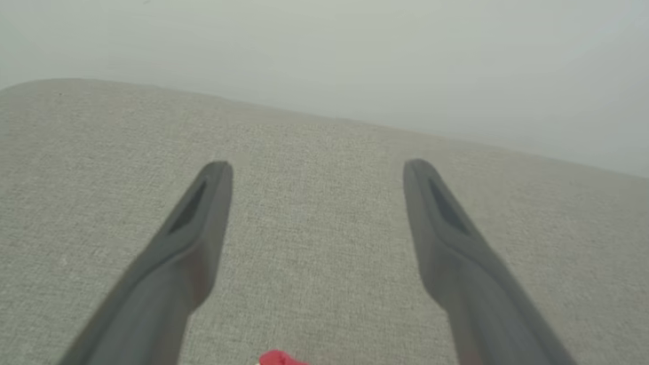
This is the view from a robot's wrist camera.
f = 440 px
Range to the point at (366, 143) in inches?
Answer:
The camera sees the point at (366, 143) at a depth of 17.3 inches.
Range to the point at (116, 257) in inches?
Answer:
The camera sees the point at (116, 257) at a depth of 10.8 inches.
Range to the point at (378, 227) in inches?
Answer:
The camera sees the point at (378, 227) at a depth of 13.0 inches.
